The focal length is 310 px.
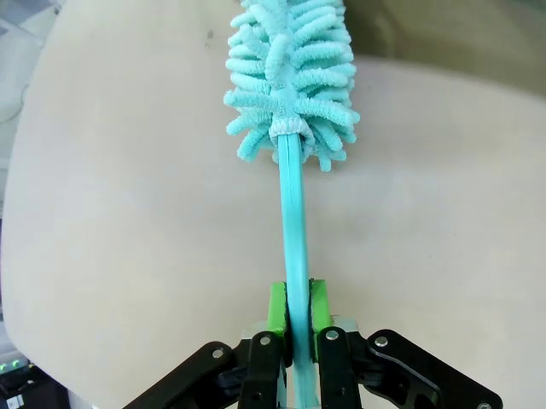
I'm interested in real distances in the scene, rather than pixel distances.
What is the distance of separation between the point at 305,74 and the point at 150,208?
195 millimetres

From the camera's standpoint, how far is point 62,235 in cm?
29.1

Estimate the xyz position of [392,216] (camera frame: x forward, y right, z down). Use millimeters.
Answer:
(222, 87, 5)

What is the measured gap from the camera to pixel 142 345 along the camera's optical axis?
26.2cm

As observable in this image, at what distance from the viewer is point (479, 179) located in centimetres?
20.8

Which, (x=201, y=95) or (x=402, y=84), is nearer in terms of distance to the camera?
(x=402, y=84)

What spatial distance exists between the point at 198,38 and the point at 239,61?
0.564 ft

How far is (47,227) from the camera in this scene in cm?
29.8

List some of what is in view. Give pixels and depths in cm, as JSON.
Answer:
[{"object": "fluffy teal microfibre duster", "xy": [290, 77], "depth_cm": 13.0}]

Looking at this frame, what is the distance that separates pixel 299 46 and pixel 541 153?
0.229 metres

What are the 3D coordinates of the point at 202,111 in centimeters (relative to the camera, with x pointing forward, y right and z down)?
(25.9, -6.5, -8.7)

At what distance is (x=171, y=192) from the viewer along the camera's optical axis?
0.262 meters

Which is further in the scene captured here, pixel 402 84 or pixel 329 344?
pixel 402 84

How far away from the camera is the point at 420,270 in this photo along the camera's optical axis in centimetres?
21.5

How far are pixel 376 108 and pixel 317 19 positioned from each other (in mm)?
114

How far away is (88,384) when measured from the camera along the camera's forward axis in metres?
0.278

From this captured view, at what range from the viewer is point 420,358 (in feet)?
0.280

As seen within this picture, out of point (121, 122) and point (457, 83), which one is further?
point (121, 122)
